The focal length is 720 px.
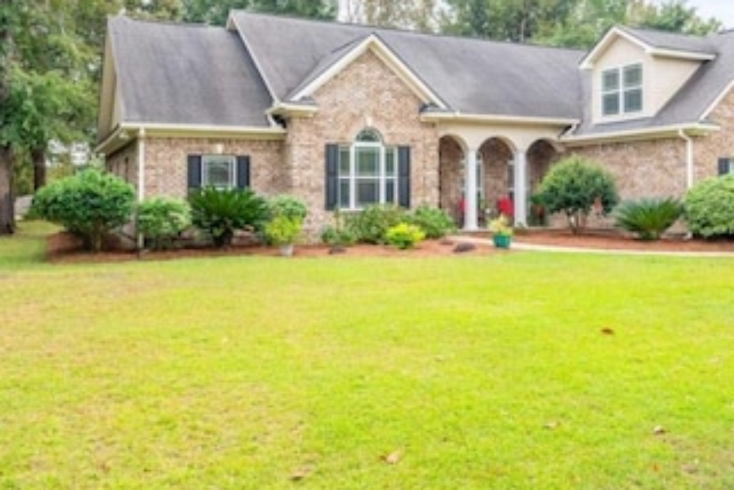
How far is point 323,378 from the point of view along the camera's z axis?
6219mm

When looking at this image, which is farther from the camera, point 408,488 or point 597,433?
point 597,433

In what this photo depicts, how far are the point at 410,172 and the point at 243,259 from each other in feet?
20.4

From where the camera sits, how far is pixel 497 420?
17.1 feet

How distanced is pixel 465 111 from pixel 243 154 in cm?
650

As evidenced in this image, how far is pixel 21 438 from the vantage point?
508 centimetres

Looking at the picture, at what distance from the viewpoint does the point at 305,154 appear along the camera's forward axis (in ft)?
60.5

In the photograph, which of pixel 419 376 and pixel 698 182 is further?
pixel 698 182

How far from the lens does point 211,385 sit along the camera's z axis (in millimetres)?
6117

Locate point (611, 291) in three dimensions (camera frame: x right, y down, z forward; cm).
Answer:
(345, 64, 1009)

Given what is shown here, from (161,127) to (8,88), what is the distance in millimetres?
8632

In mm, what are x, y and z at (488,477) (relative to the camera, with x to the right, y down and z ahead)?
(721, 1348, 4353)

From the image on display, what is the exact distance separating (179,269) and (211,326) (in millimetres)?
5533

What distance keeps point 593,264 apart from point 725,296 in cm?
381

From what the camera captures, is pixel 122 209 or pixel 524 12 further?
pixel 524 12

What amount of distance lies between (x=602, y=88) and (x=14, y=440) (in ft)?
67.3

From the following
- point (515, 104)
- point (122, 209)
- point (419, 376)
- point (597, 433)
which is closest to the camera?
point (597, 433)

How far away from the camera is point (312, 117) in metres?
18.4

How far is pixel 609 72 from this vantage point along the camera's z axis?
857 inches

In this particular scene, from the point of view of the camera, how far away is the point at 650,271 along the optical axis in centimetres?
1219

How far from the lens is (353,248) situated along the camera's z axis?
17059mm

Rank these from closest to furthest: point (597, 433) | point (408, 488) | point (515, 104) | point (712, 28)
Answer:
point (408, 488) → point (597, 433) → point (515, 104) → point (712, 28)

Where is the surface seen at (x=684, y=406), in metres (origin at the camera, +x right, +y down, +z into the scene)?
(2.40, 1.20, 5.45)
